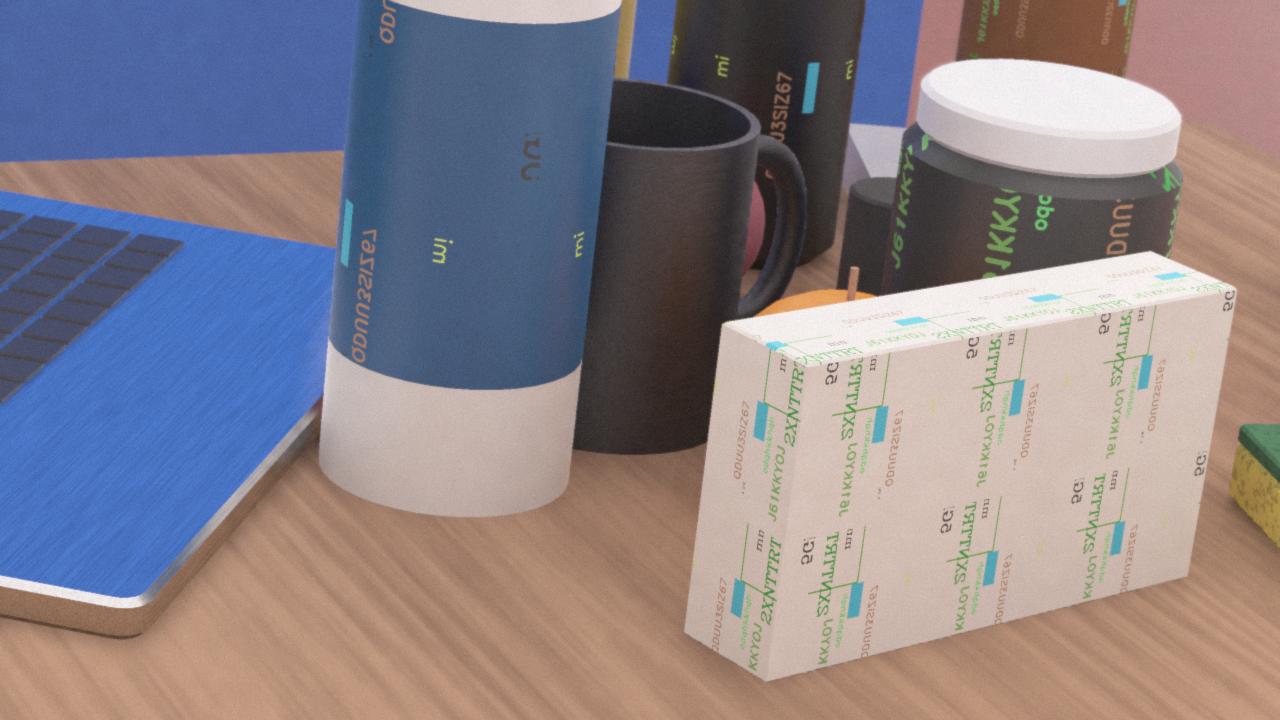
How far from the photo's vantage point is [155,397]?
109.7cm

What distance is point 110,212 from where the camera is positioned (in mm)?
1258

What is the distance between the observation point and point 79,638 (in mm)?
959

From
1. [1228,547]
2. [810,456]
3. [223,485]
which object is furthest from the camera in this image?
[1228,547]

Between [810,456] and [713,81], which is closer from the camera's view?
[810,456]

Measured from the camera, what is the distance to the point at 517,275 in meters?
1.04

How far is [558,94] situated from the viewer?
1.03 meters

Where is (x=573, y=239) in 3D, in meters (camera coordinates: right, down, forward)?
(-0.019, -0.035, 1.053)

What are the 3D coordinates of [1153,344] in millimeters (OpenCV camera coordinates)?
(146, -4, 1035)

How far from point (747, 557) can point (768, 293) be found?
0.22 meters

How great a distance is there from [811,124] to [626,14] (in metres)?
0.09

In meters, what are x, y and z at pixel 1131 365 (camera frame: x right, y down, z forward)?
(0.140, 0.002, 1.032)

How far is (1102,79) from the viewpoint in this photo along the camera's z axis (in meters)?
1.16

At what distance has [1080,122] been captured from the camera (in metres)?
1.10

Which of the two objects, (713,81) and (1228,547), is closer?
(1228,547)

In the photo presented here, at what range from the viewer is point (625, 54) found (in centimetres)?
134.7

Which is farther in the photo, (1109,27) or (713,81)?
(1109,27)

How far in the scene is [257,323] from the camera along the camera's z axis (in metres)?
1.17

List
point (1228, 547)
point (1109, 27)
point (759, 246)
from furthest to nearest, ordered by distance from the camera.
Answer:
point (1109, 27) > point (759, 246) > point (1228, 547)

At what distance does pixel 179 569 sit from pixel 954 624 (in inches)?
8.54

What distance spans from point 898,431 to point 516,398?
0.13 meters

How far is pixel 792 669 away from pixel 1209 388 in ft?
0.54

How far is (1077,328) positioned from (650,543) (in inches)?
5.65
